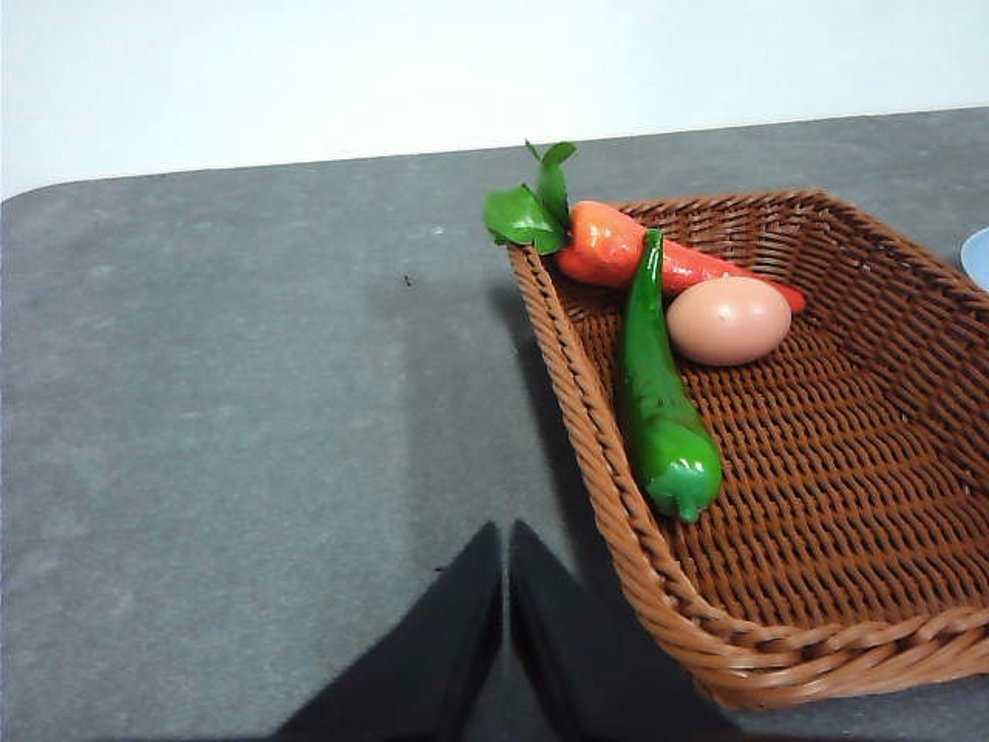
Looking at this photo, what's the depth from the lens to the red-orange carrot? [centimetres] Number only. 36.6
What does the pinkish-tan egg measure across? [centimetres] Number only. 5.8
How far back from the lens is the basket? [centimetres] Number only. 25.1
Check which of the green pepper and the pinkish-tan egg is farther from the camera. pinkish-tan egg
